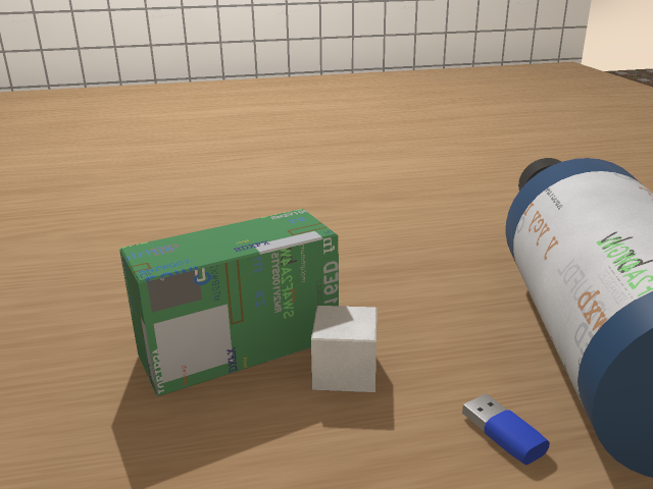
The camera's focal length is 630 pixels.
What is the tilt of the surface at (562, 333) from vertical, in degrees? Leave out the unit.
1
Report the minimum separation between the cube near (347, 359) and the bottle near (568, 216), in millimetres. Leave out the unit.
66
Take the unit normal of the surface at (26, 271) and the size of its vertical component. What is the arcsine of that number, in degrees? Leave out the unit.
90
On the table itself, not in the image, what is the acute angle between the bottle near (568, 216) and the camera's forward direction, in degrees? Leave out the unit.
3
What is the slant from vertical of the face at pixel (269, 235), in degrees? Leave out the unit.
90
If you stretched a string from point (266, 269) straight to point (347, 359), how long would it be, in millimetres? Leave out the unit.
48
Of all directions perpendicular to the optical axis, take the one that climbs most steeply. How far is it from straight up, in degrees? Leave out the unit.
26
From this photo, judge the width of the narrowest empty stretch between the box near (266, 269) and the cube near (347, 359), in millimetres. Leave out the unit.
5
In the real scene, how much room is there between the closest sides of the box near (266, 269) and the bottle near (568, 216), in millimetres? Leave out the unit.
82
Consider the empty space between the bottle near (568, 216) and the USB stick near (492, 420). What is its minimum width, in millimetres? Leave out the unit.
16
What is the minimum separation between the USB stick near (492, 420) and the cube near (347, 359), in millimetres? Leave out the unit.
35
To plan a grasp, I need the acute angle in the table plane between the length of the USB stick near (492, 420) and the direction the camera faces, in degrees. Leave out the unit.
31
